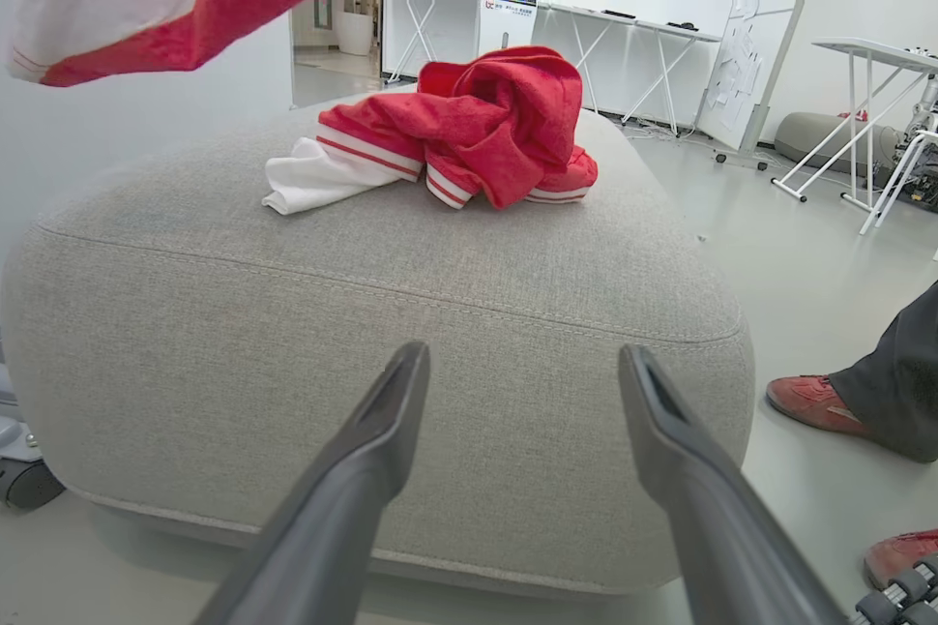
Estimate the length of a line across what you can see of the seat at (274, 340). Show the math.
Real size: about 51.0 cm
Edge pixels: (3, 329), (753, 360)
Size in the image = sqrt((753 - 3)^2 + (360 - 329)^2) = 751 px
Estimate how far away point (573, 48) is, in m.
3.246
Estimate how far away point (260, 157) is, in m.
0.368
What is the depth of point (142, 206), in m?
0.305
